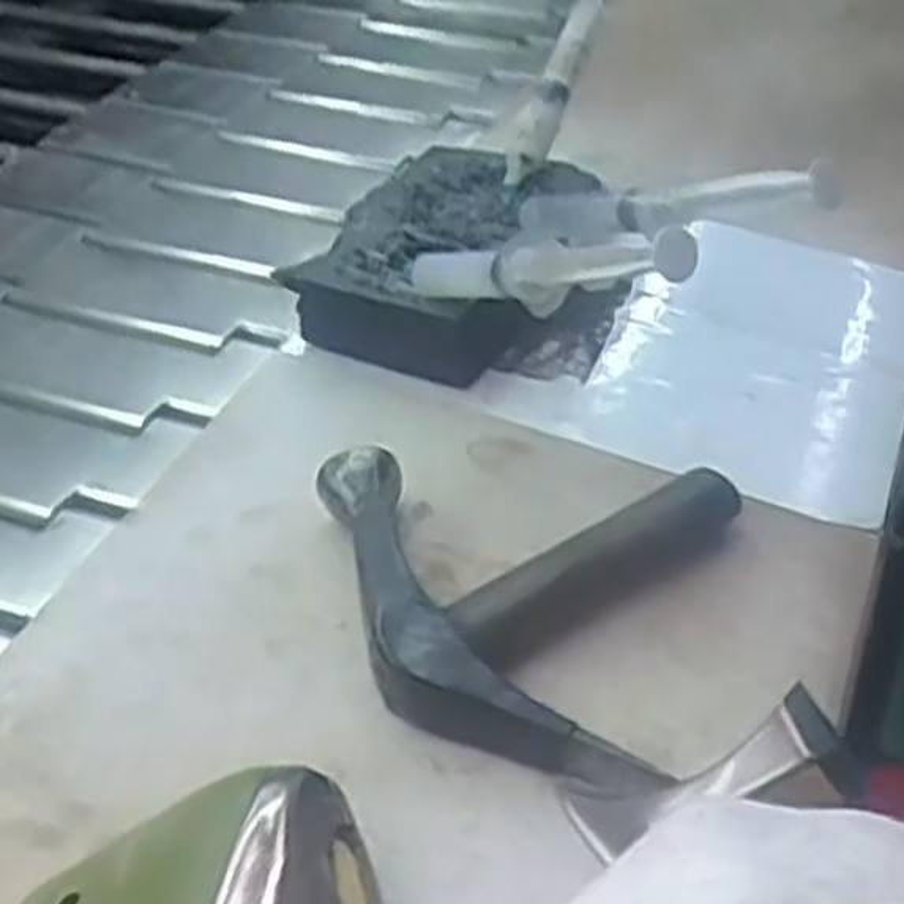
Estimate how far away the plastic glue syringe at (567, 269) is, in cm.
40.4
